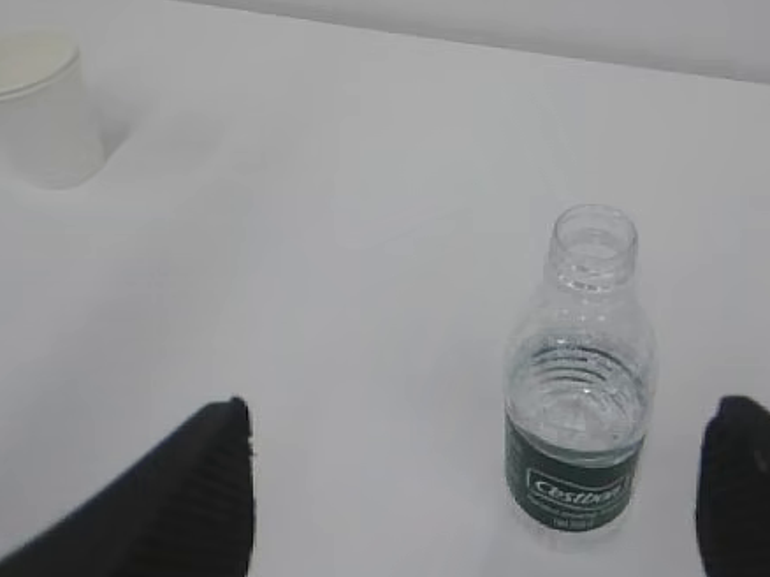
Depth-wise, the cup at [34, 106] or the bottle at [581, 379]: which comes first?
Answer: The bottle
What's the minimum gripper opening that fits around the bottle at [581, 379]? Round it.
Answer: 6 centimeters
